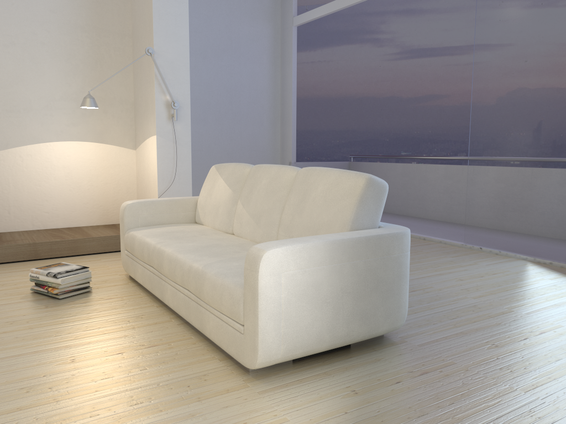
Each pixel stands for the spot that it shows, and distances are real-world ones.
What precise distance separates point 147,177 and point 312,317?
10.9 feet

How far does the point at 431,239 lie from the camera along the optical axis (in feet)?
17.0

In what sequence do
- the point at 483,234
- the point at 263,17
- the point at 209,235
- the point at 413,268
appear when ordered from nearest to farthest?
the point at 209,235 < the point at 413,268 < the point at 483,234 < the point at 263,17

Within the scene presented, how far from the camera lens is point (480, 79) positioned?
461 centimetres

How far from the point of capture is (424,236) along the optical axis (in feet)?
17.4

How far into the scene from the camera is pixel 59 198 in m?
4.91

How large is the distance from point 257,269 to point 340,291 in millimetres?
439

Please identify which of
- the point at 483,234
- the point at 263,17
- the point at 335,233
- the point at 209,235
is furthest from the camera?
the point at 263,17

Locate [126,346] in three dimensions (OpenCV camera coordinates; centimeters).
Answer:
(-76, 65, 238)

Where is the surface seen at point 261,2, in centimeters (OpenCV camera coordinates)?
(-31, -307, 717)

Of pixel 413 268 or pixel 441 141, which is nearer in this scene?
pixel 413 268

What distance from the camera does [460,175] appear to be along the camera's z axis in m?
6.18

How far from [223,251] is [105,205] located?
2.84 m

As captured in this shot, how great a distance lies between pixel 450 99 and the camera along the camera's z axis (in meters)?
9.74

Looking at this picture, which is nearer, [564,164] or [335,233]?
[335,233]

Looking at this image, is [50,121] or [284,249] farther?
[50,121]

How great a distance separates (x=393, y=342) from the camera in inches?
96.6

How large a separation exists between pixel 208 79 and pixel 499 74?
3.91 metres

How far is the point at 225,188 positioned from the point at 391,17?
784 centimetres

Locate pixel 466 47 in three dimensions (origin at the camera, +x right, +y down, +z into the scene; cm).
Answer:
(357, -321, 954)

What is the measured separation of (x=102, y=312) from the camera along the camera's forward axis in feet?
9.43

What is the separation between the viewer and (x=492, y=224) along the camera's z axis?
15.1ft

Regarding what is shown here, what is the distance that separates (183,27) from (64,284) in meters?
2.74
